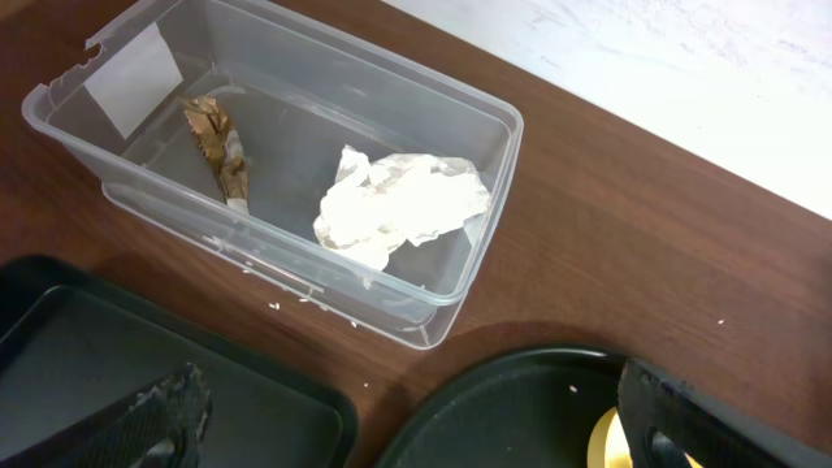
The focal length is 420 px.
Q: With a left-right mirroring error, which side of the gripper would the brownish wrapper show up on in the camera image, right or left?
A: right
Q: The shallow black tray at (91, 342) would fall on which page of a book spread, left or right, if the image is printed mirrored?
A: right
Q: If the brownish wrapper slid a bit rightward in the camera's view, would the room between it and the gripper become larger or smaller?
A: smaller
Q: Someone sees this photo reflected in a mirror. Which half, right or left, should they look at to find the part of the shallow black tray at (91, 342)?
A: right
